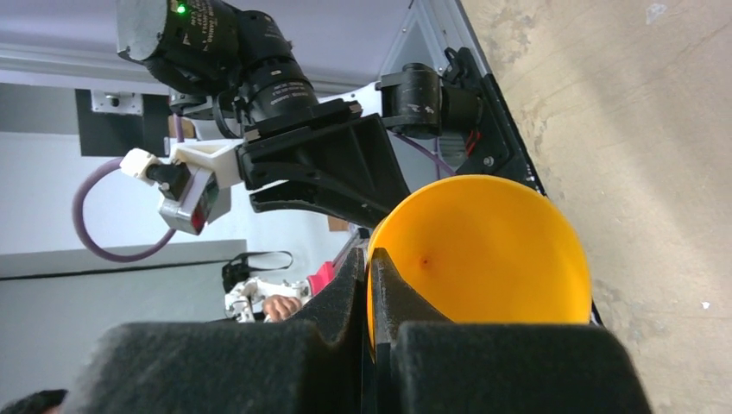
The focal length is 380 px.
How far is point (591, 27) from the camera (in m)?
0.379
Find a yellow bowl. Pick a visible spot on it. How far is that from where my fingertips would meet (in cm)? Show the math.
Where the fingertips would meet: pixel (368, 251), depth ≈ 15.0 cm
Yellow bowl: pixel (476, 236), depth ≈ 16.7 cm
Ahead = object depth - fingertip depth = 16.7 - 15.0 = 1.7 cm
Right of the fingertips ≈ 4.8 cm
Down from the fingertips ≈ -0.5 cm
Straight-line distance = √(ahead² + right² + down²) = √(1.7² + 4.8² + (-0.5)²) = 5.1 cm
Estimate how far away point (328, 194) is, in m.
0.290
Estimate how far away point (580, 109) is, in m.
0.396
